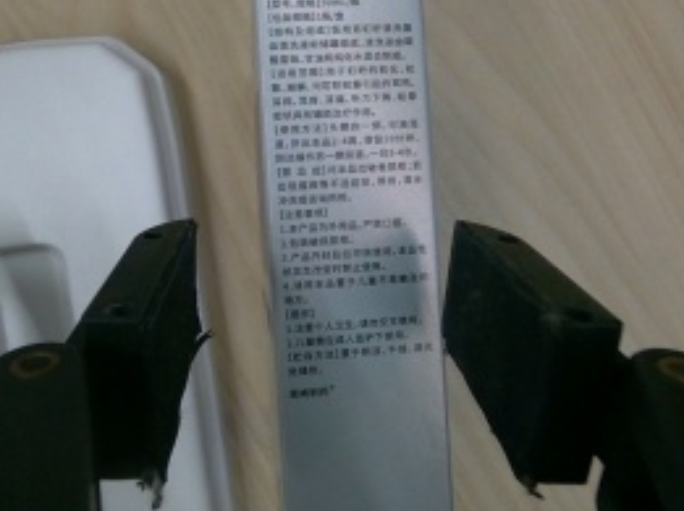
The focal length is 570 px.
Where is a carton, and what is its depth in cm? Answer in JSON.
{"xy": [352, 247], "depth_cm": 11.8}
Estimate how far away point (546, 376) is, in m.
0.070
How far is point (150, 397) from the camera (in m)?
0.072
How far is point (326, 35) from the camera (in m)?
0.118
